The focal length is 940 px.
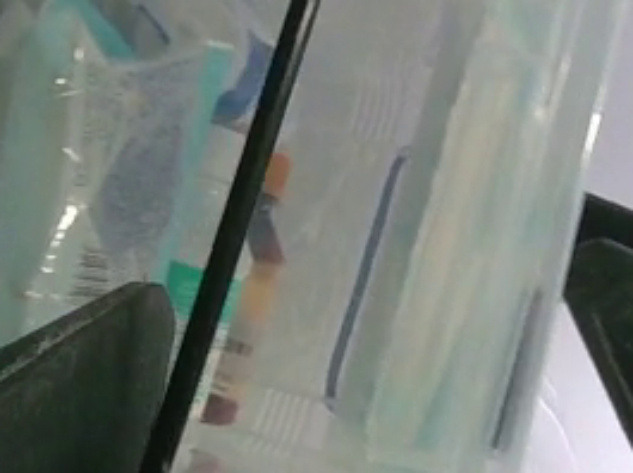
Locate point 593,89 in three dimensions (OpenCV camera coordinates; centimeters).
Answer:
(4.8, -2.5, 15.6)

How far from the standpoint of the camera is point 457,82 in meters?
0.153

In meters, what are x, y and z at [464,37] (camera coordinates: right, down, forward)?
(0.025, -0.034, 0.157)

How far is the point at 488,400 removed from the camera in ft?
0.497

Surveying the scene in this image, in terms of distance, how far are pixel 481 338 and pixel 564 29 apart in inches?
2.15

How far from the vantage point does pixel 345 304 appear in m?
0.160

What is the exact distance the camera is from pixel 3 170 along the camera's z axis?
18.8cm

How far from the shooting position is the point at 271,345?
0.163 m

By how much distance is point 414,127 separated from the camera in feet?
0.532

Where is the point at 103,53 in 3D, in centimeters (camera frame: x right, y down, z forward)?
(-4.2, -3.7, 19.6)

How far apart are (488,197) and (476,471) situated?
0.149ft

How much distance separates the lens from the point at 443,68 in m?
0.156

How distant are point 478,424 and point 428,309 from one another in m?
0.021

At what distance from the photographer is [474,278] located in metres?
0.149

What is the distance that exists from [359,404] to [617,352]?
0.226 feet

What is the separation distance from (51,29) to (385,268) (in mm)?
85

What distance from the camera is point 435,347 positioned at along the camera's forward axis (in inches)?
5.82
